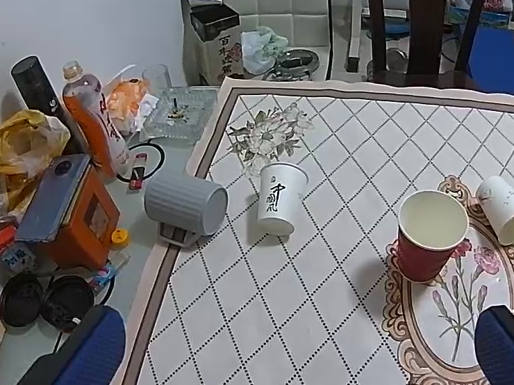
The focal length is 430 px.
Q1. If the white cup @ <511, 215> were shoved straight away from the grey ribbed mug, which way would it slide in the camera's view, left or right?
A1. right

Q2. To slide the grey ribbed mug until it touches the white cup @ <511, 215>, which way, left or right, must the grey ribbed mug be pushed as seen in the image?
A2. right

Q3. For the slowest grab of the red cup @ <430, 218>, should the gripper parked at the right or left edge of the picture be used?
A3. left

